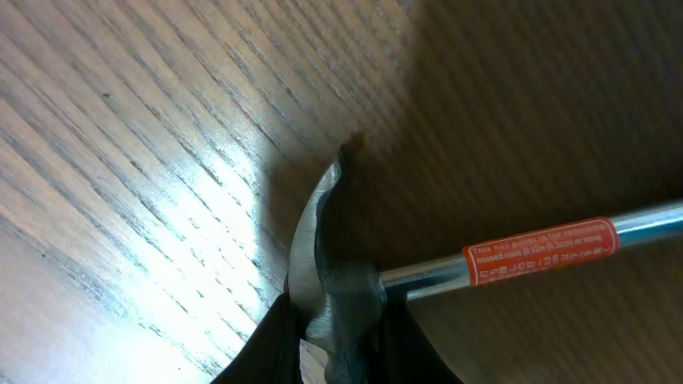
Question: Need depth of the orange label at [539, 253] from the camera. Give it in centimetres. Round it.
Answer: 8

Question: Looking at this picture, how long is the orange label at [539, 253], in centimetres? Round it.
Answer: 4

